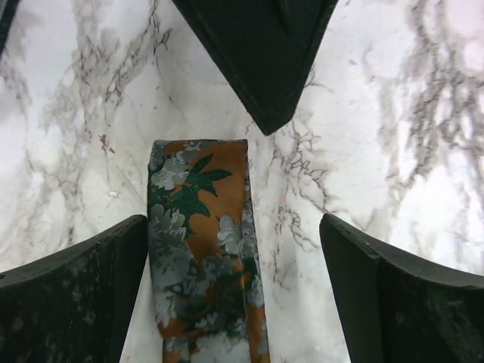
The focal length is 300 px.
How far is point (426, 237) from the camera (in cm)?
20.2
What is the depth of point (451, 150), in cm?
22.1
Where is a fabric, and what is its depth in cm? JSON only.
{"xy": [202, 242], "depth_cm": 13.0}
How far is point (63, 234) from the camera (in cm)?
17.3
